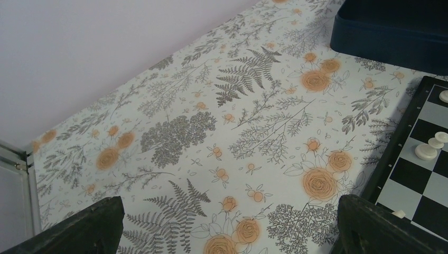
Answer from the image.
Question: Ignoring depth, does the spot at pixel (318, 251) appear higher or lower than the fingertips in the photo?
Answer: lower

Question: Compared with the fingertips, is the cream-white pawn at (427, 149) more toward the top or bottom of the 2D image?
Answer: top

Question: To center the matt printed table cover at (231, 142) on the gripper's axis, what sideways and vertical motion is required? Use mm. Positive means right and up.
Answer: 4, -95

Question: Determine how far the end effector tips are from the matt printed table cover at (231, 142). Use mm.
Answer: 248

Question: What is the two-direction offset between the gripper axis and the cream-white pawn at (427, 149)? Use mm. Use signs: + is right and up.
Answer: 225, -60

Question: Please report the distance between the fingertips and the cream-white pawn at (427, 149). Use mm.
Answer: 278

